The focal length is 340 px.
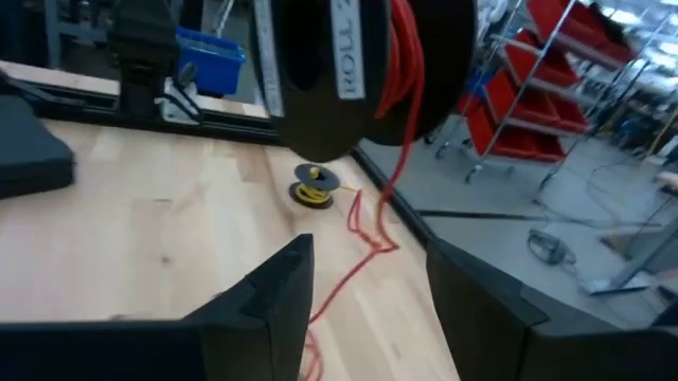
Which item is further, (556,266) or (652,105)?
(652,105)

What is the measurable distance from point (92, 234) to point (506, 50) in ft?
10.17

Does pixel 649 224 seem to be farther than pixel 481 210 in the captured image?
Yes

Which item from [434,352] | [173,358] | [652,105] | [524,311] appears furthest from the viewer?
[652,105]

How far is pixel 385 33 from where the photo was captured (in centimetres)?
7.3

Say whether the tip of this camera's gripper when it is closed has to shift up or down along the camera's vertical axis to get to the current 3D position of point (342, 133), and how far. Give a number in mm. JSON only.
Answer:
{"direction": "up", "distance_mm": 34}

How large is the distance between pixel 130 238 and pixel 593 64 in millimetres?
3541

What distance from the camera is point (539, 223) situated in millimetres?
2699

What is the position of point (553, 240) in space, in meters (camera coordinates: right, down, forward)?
(1.524, 0.343, 2.431)

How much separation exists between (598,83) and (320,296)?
3749mm

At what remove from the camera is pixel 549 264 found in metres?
2.19

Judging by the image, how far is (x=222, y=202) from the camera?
422mm

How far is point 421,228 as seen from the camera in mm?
492

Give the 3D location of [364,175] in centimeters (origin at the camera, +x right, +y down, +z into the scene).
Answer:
(4.4, -3.2, 61.6)

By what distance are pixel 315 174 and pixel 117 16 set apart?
311 millimetres

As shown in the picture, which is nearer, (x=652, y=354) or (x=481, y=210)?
(x=652, y=354)

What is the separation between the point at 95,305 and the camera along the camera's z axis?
265 mm

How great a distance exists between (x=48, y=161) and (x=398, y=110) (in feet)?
1.25

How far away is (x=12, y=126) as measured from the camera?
35.6cm

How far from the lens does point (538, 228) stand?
2613mm

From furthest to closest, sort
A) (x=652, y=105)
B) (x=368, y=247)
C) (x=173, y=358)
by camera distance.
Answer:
(x=652, y=105) → (x=368, y=247) → (x=173, y=358)

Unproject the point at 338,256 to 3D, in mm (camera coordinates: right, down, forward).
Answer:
(-2, 76, 407)

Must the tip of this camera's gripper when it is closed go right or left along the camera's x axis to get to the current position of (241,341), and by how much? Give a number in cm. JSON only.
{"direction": "left", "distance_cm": 2.4}

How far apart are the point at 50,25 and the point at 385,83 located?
2.49 meters

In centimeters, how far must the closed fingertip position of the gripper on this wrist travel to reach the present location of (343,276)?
28.3

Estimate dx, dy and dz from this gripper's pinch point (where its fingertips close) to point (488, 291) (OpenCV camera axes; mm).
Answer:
(21, 2, -38)

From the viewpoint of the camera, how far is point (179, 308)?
0.29m
